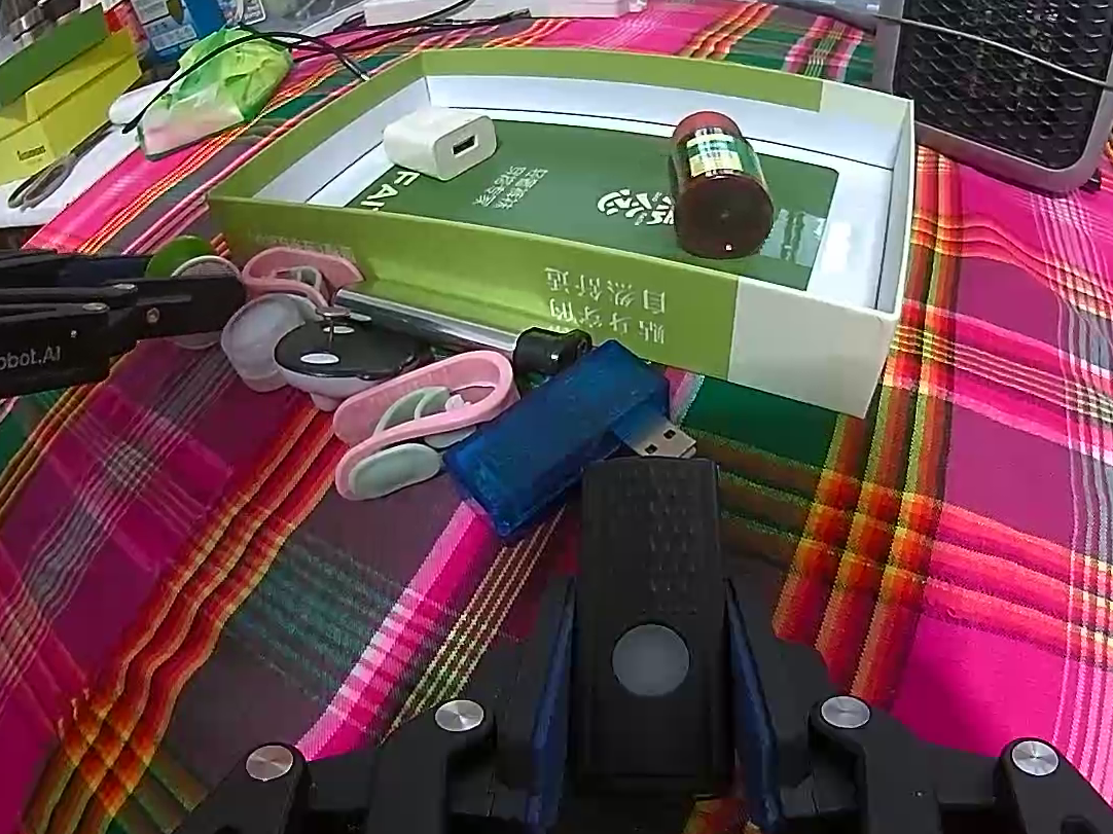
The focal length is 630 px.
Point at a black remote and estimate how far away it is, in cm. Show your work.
Position in the image: (649, 661)
Edges: (576, 624), (726, 627)
Span in pixels = √((726 − 576)² + (627 − 624)²) = 150 px
True span ≈ 2.5 cm
Depth = focal length × true span ÷ span in pixels = 630 × 2.5 ÷ 150 = 10.5 cm
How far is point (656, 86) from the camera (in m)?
0.245
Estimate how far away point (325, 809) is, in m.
0.062
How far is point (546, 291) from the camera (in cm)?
16.2
